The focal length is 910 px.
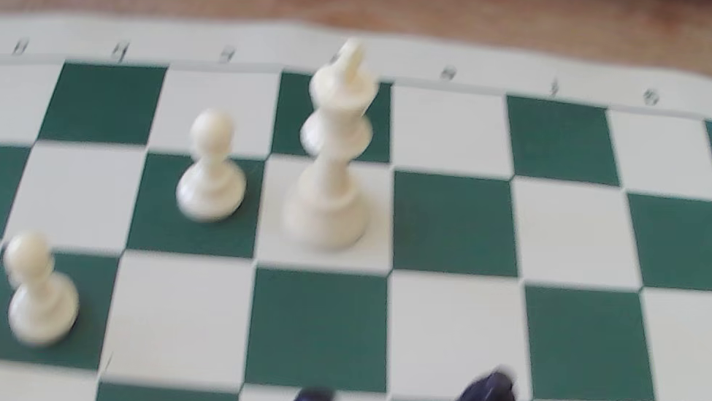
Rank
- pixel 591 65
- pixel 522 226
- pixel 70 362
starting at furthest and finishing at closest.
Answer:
pixel 591 65, pixel 522 226, pixel 70 362

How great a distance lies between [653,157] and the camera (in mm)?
291

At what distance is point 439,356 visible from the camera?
23.5 cm

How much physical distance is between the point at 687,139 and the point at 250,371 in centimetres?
17.4

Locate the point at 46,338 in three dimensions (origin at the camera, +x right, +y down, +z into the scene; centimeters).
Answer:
(-8.1, 3.5, 22.2)

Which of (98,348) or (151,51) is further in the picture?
(151,51)

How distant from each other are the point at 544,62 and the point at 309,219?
0.386ft

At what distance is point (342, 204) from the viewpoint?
9.68 inches

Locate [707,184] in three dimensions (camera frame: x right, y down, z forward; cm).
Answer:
(11.9, -0.7, 28.7)

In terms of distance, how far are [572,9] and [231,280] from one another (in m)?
0.180

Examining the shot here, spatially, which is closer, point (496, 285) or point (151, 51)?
point (496, 285)

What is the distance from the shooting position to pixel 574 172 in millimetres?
282

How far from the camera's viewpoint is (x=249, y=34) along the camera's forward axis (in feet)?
1.006

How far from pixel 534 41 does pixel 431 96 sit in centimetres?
5.4

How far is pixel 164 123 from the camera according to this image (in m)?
0.277

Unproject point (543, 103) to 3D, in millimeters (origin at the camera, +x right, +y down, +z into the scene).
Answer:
(64, -34, 301)

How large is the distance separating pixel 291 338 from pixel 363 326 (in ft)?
0.064

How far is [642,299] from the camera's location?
0.829 feet

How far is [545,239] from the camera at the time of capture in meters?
0.263

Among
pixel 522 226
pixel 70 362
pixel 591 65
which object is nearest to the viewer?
pixel 70 362

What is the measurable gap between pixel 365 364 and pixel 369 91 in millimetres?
70

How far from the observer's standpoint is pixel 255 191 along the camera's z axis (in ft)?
0.864
